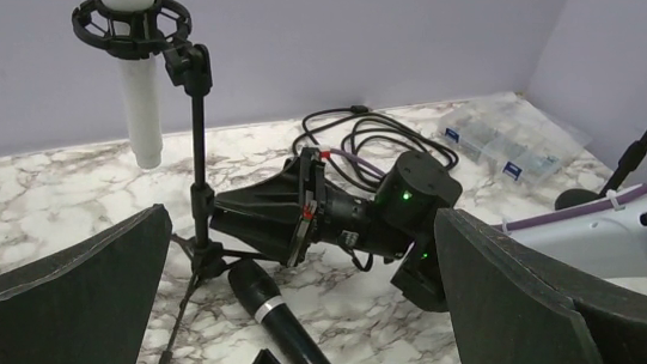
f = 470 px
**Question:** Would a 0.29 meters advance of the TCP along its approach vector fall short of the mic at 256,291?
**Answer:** No

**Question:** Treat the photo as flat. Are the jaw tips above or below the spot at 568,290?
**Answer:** Above

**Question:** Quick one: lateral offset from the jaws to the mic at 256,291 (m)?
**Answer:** left 0.067

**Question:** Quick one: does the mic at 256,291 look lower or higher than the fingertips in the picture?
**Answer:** Lower

